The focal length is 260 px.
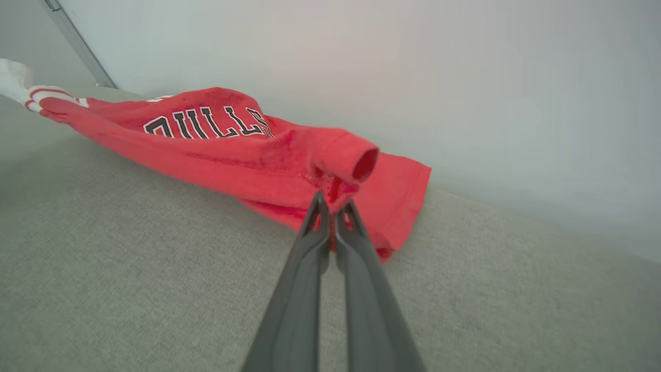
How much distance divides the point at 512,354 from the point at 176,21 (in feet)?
2.016

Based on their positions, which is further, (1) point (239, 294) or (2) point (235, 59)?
(2) point (235, 59)

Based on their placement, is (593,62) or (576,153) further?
(576,153)

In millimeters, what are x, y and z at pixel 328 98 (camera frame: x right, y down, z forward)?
(-2, -135, 402)

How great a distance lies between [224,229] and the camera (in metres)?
0.240

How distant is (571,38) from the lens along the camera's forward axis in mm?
235

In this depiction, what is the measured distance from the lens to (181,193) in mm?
271

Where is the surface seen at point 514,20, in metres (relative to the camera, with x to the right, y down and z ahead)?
(0.186, -0.163, 0.245)

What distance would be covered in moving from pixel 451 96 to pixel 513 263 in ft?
0.687

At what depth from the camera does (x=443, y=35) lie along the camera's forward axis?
280 millimetres

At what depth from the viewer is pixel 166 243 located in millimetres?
230

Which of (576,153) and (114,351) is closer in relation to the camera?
(114,351)

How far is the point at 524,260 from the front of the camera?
0.224 meters

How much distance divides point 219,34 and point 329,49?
7.71 inches

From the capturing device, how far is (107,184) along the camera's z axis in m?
0.279

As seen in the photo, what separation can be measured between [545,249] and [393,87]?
25.3 cm

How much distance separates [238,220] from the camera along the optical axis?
0.814ft

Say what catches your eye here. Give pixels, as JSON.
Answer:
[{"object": "hem", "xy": [408, 206]}]
